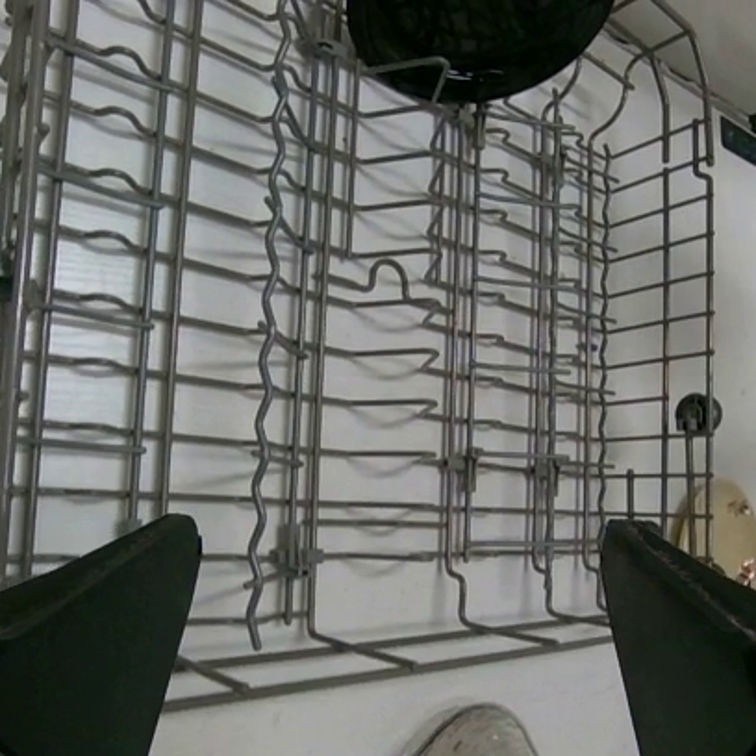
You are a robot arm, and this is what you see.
The side offset from the fingertips to the glossy round black plate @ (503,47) works out to 5.1 cm to the right.
Relative to the end effector, the rack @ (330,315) falls on the left.
The fingertips would draw even with the rack after a forward move of 24.1 cm.
